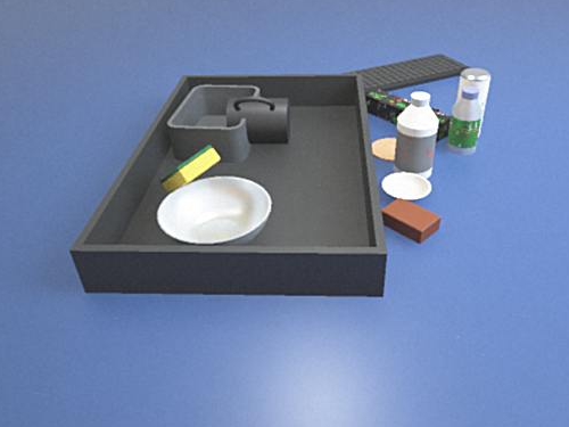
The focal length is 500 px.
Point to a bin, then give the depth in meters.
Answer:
(209, 113), 1.110 meters

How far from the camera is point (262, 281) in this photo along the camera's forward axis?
658 mm

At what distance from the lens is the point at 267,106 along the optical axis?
3.084ft

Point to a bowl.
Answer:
(215, 212)

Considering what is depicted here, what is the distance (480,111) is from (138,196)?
2.039ft

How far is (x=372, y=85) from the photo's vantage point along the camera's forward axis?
3.877 ft

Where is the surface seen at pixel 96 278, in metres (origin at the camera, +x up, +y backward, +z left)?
(-0.085, -0.676, 0.248)

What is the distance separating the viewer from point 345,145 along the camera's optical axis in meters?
0.984

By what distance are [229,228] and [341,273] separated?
8.62 inches

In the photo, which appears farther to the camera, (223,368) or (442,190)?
(442,190)

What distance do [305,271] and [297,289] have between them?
3.4 centimetres

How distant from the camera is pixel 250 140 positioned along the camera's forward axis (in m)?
0.965

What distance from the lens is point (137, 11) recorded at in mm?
1882

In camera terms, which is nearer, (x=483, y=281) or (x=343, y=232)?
(x=483, y=281)

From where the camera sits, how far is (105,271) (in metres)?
0.667

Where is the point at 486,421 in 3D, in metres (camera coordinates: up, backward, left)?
(-0.212, -0.514, -0.206)

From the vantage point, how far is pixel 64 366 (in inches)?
23.60

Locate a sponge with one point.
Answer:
(190, 169)

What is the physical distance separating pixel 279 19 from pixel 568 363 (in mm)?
1476
